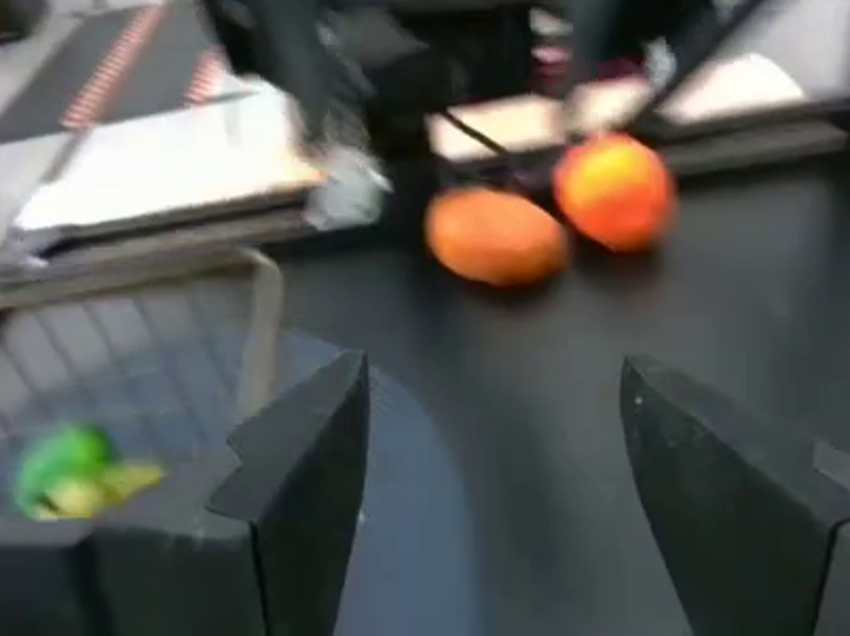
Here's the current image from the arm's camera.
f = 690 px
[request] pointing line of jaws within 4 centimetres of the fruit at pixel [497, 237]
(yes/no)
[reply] No.
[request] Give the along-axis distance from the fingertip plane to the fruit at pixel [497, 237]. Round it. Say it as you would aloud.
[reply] Thirty-four centimetres.
